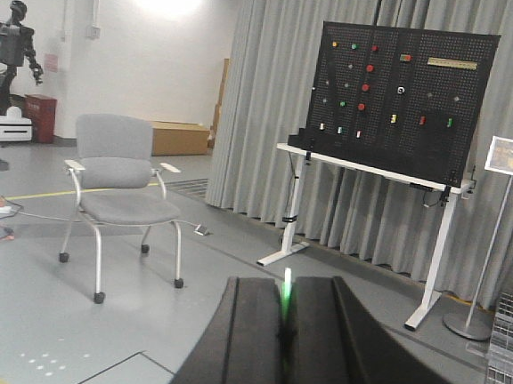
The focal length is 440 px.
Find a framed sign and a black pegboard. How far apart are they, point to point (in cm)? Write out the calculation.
Framed sign: at (511, 157), depth ≈ 233.5 cm
Black pegboard: at (398, 92), depth ≈ 239.2 cm
Difference in the image plane ≈ 68.2 cm
Depth difference = 239.2 − 233.5 = 5.7 cm
Distance = √(difference in the image plane² + depth difference²) = √(68.2² + 5.7²) = 68.4 cm
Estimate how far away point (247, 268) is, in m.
2.79
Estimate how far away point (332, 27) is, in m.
2.55
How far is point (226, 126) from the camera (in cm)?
381.2
